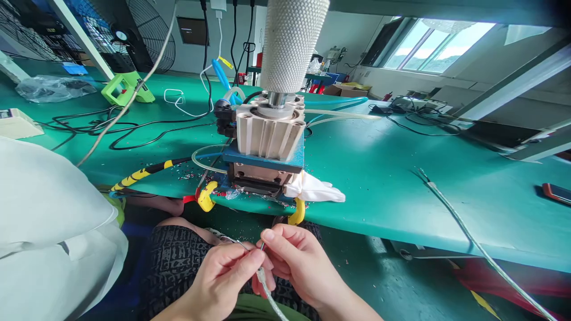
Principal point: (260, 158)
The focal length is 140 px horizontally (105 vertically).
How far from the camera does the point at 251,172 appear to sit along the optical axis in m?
0.19

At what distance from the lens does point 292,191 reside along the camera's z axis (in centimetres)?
20.0

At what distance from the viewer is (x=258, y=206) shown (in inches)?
9.98

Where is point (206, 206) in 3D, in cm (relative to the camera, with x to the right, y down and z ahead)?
(-9.9, 11.7, 25.4)

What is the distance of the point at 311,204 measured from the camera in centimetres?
26.1

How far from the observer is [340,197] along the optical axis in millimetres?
226

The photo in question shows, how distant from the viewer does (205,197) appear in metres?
0.23

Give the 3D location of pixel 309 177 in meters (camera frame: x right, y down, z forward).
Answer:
(0.076, 0.041, 0.218)

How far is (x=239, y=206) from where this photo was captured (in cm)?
25.6

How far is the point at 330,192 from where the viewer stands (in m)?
0.21

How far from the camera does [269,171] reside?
179mm

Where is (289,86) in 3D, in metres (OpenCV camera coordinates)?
(0.020, -0.066, 0.097)
